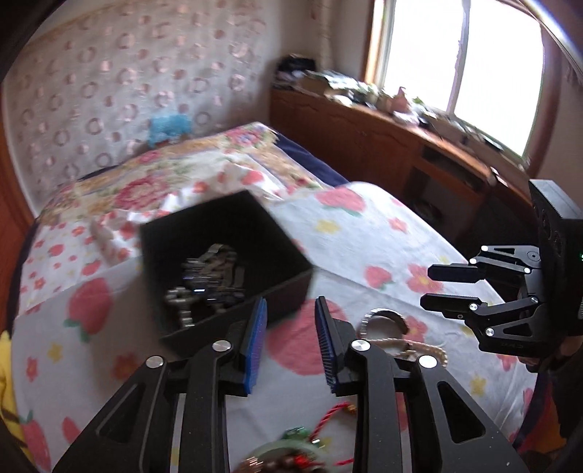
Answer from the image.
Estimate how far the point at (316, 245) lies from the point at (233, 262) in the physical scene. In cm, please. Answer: They're about 10.1 cm apart.
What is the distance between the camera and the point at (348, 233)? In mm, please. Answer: About 286 mm.
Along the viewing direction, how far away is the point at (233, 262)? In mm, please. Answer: 227 mm from the camera.
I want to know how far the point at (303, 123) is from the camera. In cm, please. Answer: Maybe 164.4 cm.
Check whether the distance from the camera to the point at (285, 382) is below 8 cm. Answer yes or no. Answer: no
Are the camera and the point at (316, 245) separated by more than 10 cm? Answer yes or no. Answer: yes
